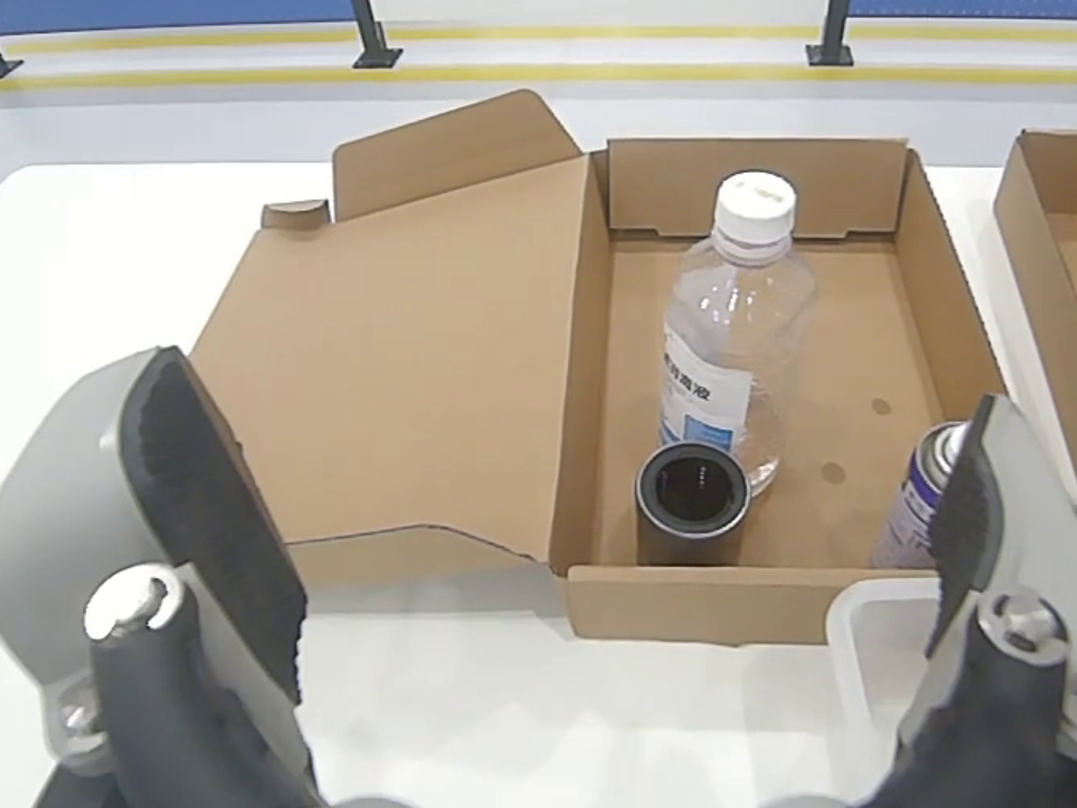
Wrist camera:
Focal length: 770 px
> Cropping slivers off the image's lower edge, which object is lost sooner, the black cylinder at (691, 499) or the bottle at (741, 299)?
The black cylinder.
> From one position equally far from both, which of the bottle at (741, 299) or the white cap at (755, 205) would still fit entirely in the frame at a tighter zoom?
The white cap.
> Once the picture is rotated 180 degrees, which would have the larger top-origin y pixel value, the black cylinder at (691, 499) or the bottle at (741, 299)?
The bottle.
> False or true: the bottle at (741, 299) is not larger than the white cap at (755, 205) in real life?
False.
